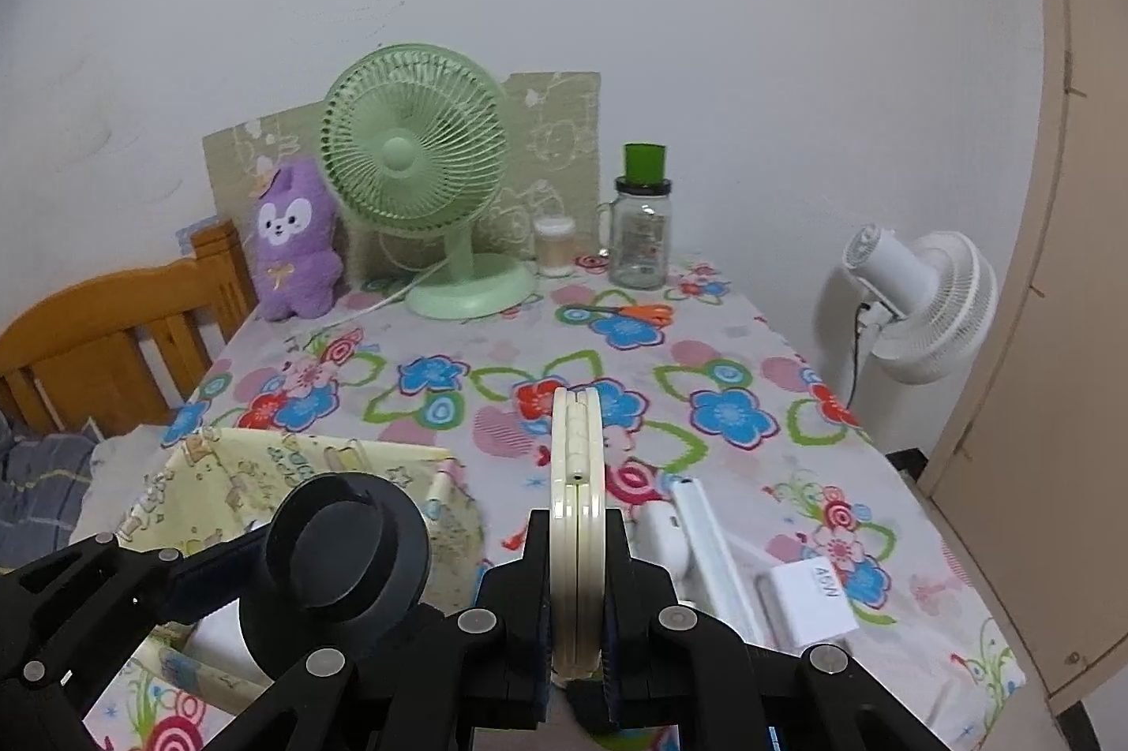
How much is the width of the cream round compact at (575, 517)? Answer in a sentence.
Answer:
The estimated width of the cream round compact at (575, 517) is 1.0 cm.
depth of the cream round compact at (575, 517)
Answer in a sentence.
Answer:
The distance between the lens and the cream round compact at (575, 517) is 8.8 cm.
